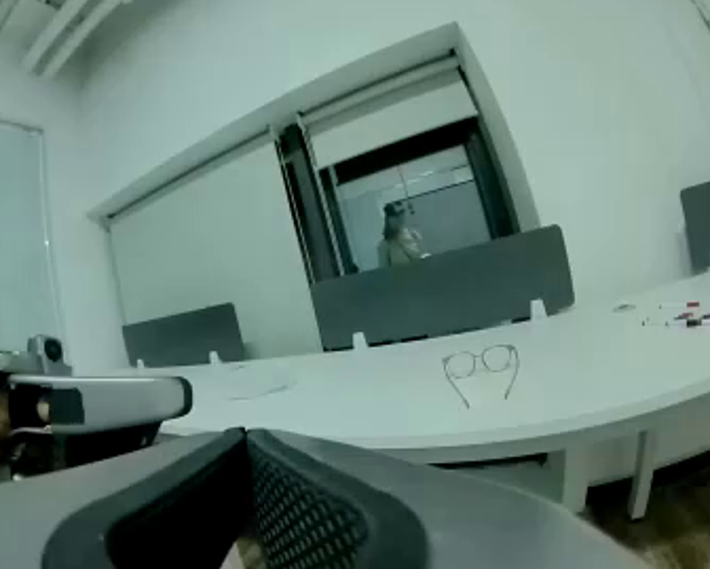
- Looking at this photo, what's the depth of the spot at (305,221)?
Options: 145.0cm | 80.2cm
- 145.0cm
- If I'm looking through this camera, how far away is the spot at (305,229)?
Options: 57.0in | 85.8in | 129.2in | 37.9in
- 57.0in
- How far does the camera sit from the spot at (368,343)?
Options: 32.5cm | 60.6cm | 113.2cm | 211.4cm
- 113.2cm
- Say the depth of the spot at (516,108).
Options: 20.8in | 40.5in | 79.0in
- 40.5in
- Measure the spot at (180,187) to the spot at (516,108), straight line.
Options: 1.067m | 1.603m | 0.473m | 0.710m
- 1.603m
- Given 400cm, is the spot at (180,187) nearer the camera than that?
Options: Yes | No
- Yes
